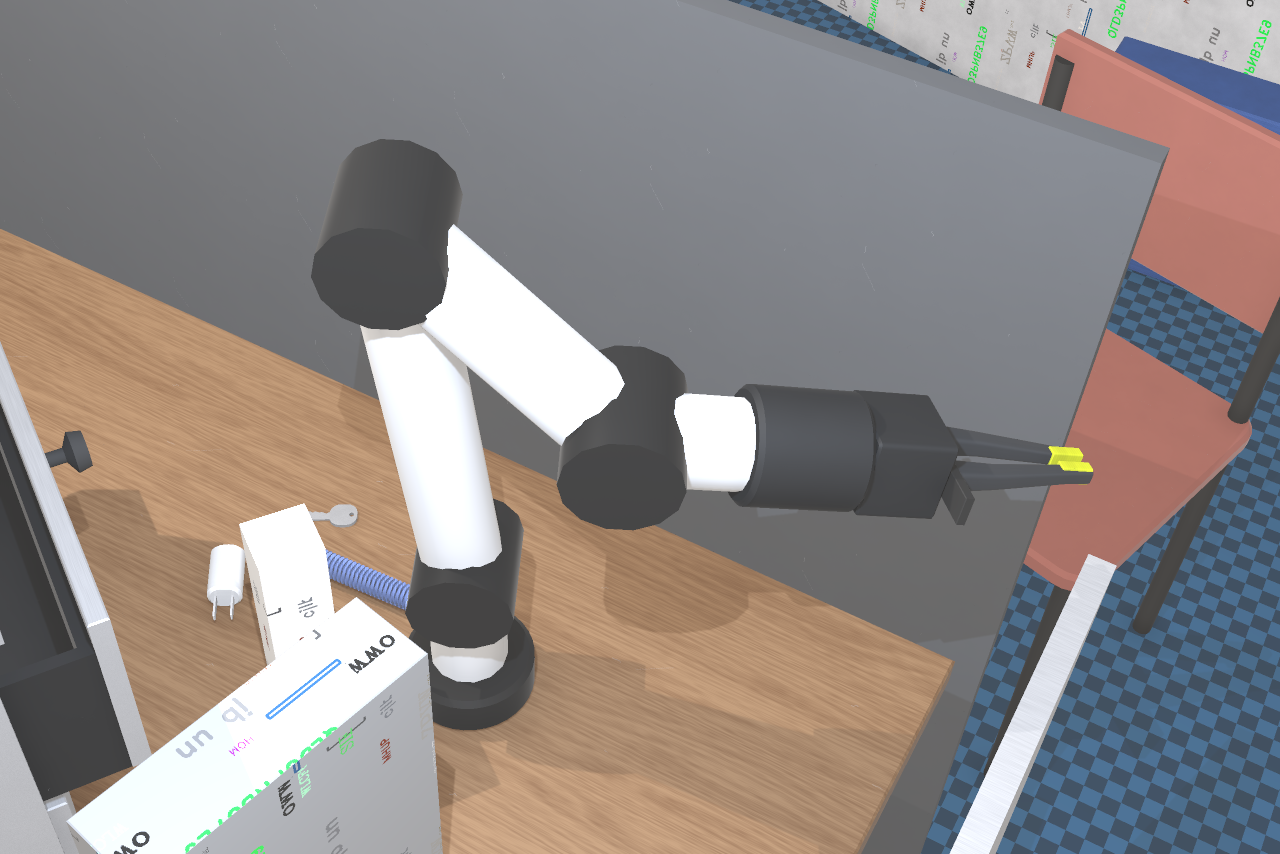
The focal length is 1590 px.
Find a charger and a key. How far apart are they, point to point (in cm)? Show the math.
Charger: pixel (226, 577), depth ≈ 120.5 cm
Key: pixel (337, 515), depth ≈ 128.2 cm
Offset in the image plane ≈ 8.1 cm
Depth offset = 128.2 - 120.5 = 7.7 cm
Straight-line distance = sqrt(offset in the image plane^2 + depth offset^2) = sqrt(8.1^2 + 7.7^2) = 11.2 cm
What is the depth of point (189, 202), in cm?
156.3
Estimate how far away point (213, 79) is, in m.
1.428
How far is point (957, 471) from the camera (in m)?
0.940
